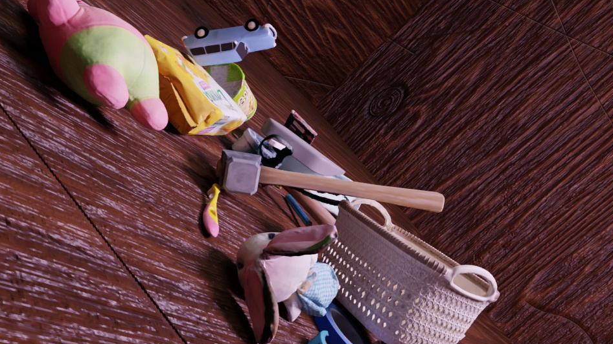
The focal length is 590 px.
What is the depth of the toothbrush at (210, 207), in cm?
70.6
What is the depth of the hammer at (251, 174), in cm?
83.0
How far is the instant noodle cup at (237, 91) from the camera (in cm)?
118.1
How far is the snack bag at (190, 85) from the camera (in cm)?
91.9
